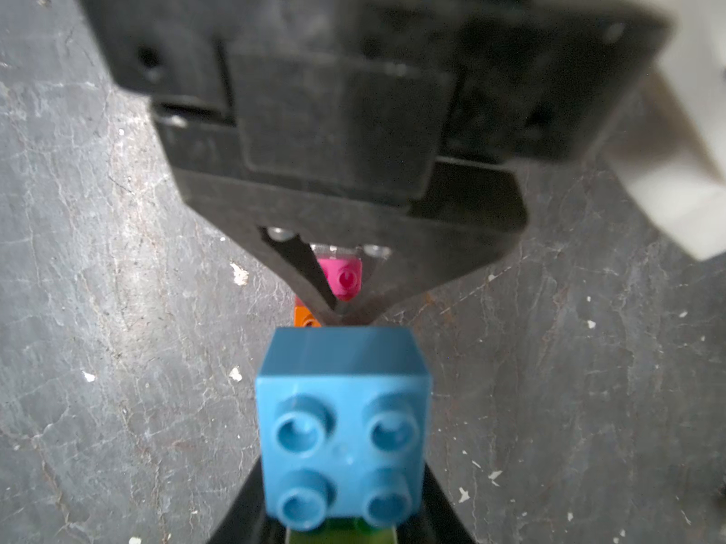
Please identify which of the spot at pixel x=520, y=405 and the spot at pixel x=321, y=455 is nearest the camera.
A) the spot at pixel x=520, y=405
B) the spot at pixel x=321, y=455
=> B
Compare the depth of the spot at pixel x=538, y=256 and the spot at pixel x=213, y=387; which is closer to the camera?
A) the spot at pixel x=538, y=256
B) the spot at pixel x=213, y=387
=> B
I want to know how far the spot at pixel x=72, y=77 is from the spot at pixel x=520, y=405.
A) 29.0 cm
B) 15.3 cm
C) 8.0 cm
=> A
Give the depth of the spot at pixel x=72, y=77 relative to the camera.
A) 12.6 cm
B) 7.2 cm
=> A
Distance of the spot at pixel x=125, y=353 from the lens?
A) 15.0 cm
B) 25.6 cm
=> A
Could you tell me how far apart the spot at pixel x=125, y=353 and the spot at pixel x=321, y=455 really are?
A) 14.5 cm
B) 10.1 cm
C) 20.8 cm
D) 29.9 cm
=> A
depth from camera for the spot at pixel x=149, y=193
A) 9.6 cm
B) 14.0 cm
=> B
